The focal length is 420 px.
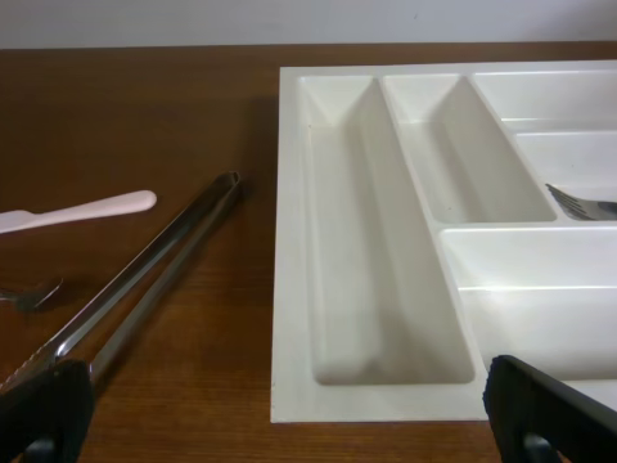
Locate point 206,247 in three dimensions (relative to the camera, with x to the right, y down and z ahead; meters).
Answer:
(-0.075, 0.012, 0.303)

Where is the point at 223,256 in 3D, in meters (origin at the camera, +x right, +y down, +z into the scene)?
(-0.062, 0.018, 0.298)

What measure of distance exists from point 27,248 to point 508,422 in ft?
1.086

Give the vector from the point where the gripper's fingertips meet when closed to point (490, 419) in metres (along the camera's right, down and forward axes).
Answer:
(0.046, 0.009, 0.001)

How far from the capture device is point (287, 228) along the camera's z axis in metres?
0.251

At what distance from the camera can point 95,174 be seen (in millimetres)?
364

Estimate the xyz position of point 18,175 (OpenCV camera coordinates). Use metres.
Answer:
(-0.261, -0.050, 0.362)

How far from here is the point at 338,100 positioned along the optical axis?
1.323 feet

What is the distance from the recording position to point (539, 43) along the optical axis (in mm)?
570

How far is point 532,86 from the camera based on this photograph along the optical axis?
40.3 cm

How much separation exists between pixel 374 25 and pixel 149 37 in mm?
300

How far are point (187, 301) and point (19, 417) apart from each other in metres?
0.203

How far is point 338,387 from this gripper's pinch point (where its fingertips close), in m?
0.097

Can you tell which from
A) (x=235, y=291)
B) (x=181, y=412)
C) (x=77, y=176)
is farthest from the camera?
(x=77, y=176)

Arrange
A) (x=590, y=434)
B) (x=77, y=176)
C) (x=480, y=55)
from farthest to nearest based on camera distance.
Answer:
1. (x=480, y=55)
2. (x=77, y=176)
3. (x=590, y=434)

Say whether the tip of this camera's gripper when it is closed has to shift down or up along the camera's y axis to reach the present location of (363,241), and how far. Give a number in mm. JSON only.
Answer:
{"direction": "up", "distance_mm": 27}

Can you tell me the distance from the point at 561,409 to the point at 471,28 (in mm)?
596

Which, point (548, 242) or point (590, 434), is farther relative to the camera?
point (548, 242)

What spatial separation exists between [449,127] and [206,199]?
240 mm

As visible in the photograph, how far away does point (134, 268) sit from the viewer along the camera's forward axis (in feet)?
0.935

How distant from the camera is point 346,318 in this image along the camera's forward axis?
0.264 m

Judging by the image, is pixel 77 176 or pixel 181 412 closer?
pixel 181 412

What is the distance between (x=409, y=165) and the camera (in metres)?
0.294

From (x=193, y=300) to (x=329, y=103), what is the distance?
9.28 inches

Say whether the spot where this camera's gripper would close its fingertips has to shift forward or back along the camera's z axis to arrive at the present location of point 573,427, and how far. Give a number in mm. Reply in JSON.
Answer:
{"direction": "back", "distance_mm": 26}

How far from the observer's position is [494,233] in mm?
252

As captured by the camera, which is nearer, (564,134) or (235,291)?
(235,291)
